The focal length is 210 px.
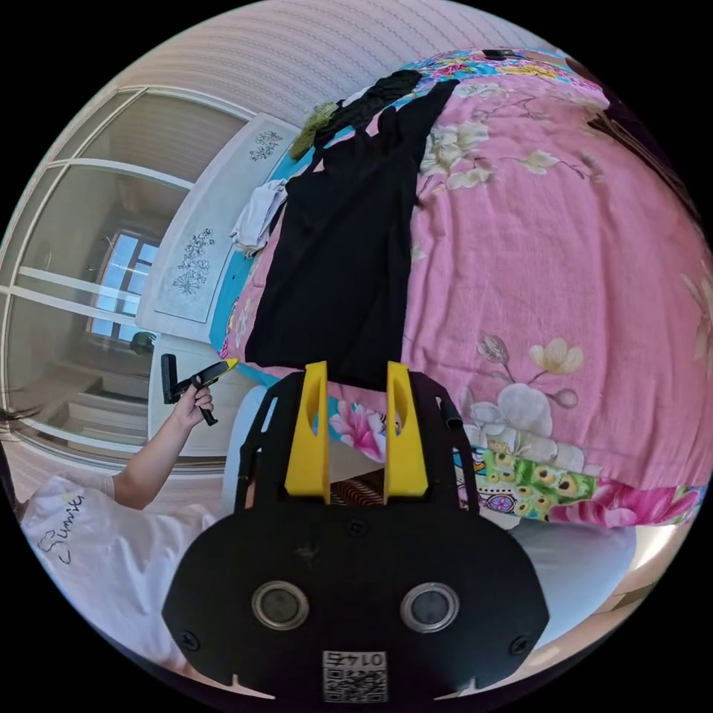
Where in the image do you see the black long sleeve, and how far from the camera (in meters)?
[349,238], 0.277 meters

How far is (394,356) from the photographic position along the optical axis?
0.21m

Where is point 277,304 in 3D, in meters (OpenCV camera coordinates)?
(-0.162, -0.122, 0.399)

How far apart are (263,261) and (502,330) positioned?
2.198 ft

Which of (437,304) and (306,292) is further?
(306,292)

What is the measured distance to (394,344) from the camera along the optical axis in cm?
20.7

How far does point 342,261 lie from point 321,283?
50 millimetres

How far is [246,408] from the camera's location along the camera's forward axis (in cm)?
46.3

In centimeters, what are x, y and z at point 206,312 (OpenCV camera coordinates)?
(-85.9, -29.6, 99.8)

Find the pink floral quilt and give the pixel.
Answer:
[549, 245]

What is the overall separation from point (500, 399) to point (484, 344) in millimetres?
45

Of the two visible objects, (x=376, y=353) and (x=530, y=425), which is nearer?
(x=530, y=425)

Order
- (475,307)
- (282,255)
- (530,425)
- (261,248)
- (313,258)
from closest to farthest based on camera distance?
1. (530,425)
2. (475,307)
3. (313,258)
4. (282,255)
5. (261,248)

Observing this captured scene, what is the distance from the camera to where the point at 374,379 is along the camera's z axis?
0.22 metres

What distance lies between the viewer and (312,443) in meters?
0.07

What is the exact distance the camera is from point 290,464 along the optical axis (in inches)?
2.58

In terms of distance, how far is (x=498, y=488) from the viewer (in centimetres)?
15.4

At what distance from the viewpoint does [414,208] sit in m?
0.22

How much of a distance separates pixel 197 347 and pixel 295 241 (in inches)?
42.92
